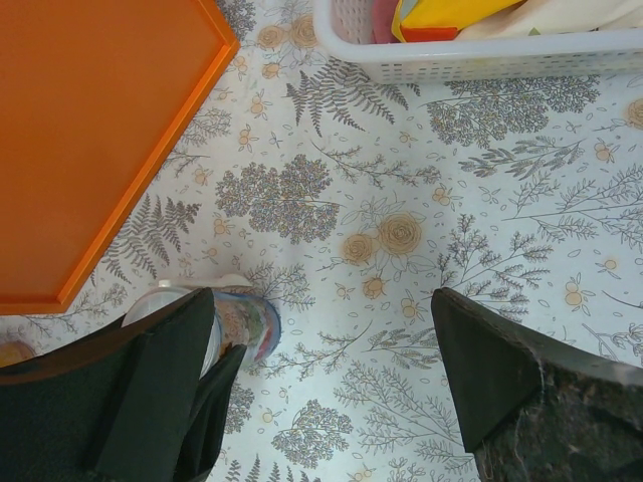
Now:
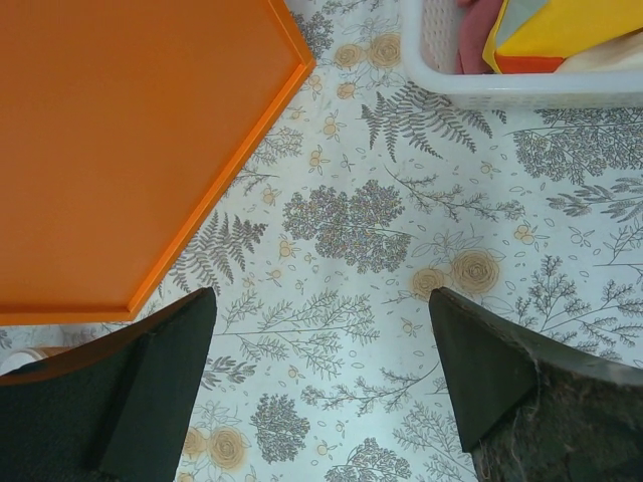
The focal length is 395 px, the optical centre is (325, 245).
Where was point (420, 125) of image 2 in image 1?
[342, 100]
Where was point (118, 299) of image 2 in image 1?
[46, 290]
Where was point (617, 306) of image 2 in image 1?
[523, 254]
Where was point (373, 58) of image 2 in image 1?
[295, 39]
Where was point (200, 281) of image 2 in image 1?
[135, 266]
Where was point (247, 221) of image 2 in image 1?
[180, 202]
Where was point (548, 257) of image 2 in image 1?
[462, 215]
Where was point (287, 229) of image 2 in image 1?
[221, 207]
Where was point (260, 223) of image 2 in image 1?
[193, 203]
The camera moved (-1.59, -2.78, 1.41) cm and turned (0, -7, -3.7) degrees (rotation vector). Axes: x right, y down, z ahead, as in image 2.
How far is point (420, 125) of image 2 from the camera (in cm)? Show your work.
Match in image 1: (342, 100)
Lens distortion: small
Without the rotation = (342, 100) rotated by (0, 7, 3.7) degrees = (400, 101)
Parallax in y = 101 - 125 = -24 px
Pixels from centre = 101 - 245 = -144 px
Depth = (focal length · move down - pixels from centre · move ahead) / parallax = (395 · (-2.78) - (-144) · 1.41) / (-24) = (-1098.1 - (-203.04)) / (-24) = -895.06 / (-24) = 37.3 cm
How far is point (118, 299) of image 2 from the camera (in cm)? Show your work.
Match in image 1: (46, 290)
Lens distortion: small
Without the rotation = (46, 290) rotated by (0, 7, 3.7) degrees = (111, 271)
Parallax in y = 271 - 299 = -28 px
Pixels from centre = 271 - 245 = 26 px
Depth = (focal length · move down - pixels from centre · move ahead) / parallax = (395 · (-2.78) - 26 · 1.41) / (-28) = (-1098.1 - 36.66) / (-28) = -1134.76 / (-28) = 40.5 cm
